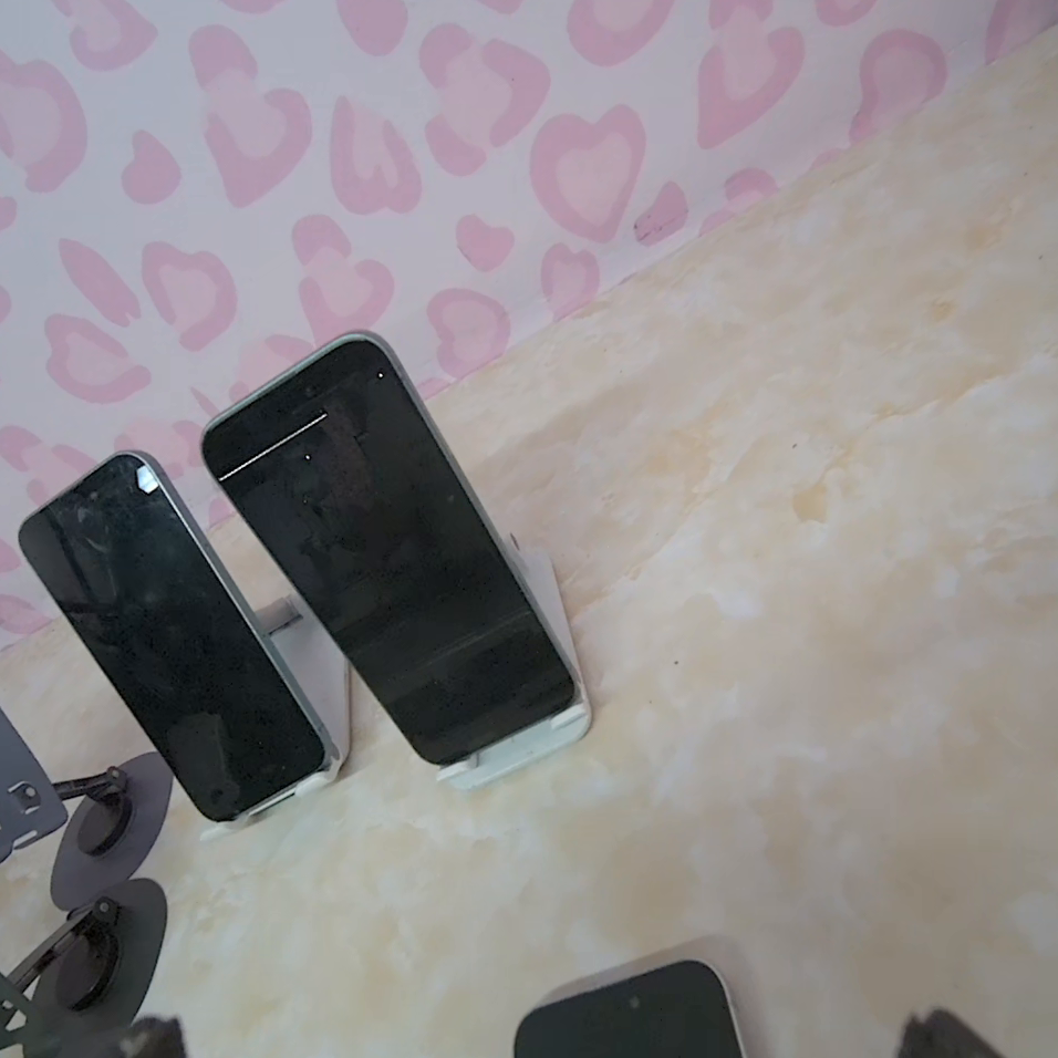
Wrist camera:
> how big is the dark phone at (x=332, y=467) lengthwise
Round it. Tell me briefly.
Probably 14 centimetres.
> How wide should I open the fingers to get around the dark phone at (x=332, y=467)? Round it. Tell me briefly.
It's about 7 centimetres across.
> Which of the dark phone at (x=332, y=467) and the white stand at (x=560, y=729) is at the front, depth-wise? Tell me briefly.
The dark phone is closer.
